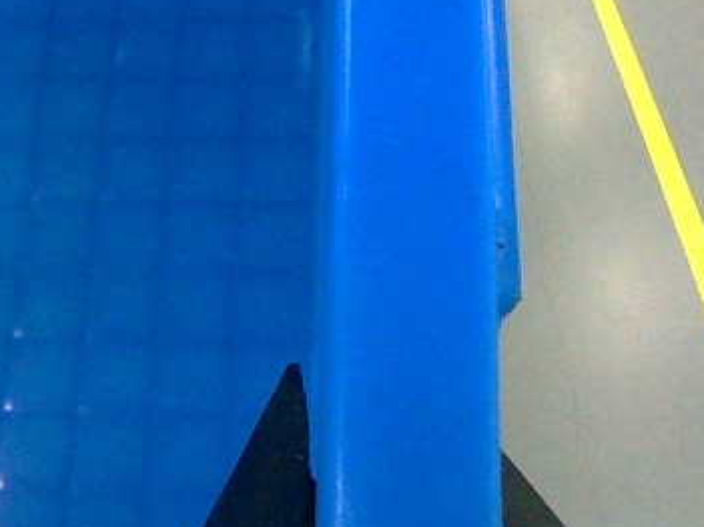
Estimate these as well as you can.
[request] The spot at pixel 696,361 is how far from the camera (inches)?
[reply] Looks like 55.6 inches.
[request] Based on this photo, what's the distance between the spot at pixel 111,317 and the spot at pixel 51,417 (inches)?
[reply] I get 1.3 inches.
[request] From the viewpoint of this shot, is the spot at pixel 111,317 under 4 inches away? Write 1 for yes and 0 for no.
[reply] 0
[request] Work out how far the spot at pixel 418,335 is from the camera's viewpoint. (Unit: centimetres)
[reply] Looks like 7.2 centimetres.
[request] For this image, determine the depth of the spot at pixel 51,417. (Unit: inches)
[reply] Close to 8.7 inches.
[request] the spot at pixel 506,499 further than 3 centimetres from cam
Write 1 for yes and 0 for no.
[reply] 1
